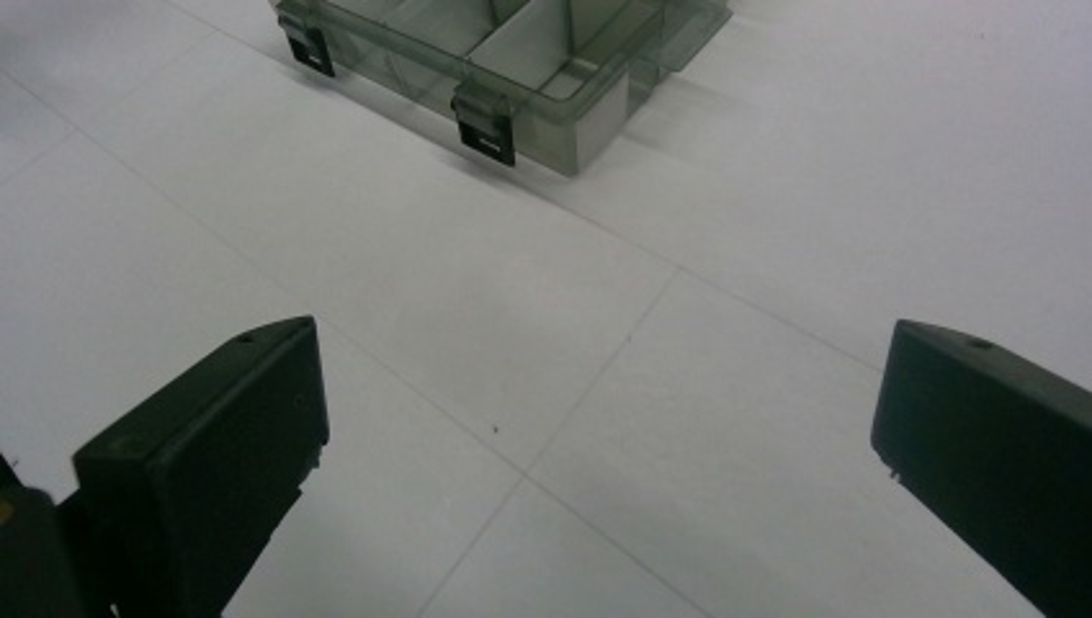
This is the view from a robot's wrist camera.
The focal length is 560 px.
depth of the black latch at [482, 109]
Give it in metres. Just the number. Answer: 0.213
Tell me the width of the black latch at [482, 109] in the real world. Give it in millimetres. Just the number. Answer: 28
